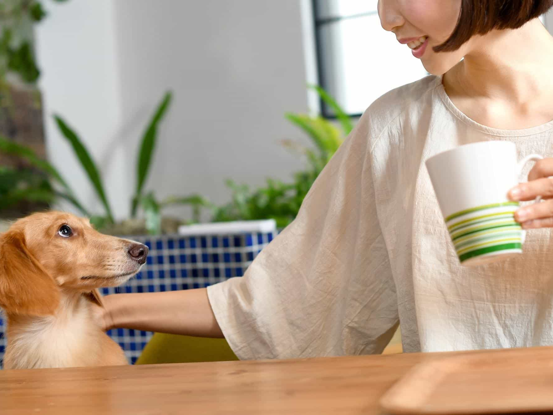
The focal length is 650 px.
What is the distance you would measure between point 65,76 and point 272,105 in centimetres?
155

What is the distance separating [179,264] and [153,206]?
2481 mm

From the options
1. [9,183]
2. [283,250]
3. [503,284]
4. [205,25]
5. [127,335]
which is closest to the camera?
[503,284]

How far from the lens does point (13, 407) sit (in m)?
0.55

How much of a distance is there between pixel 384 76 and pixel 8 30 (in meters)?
2.56

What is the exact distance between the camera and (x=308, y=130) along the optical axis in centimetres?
386

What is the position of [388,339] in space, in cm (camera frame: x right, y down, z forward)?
(18, 22, 108)

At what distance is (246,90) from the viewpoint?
4649mm

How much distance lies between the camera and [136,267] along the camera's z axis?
1156 millimetres

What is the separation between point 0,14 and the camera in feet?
14.3

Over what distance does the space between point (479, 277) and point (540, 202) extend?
26 centimetres

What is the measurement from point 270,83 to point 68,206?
177 cm

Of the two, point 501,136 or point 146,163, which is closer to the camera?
point 501,136

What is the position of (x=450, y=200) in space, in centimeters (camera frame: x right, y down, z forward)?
(16, -1, 61)

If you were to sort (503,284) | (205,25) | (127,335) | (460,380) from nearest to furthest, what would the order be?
1. (460,380)
2. (503,284)
3. (127,335)
4. (205,25)

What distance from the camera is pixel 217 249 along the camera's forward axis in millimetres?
1832

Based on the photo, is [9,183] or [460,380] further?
[9,183]

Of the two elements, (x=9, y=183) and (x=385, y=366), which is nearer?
(x=385, y=366)

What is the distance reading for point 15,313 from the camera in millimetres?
1060

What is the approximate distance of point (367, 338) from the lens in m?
1.05

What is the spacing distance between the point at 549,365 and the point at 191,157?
4488 millimetres

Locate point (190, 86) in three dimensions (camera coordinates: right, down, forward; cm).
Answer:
(-64, -90, 488)

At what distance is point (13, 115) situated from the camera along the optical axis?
446cm
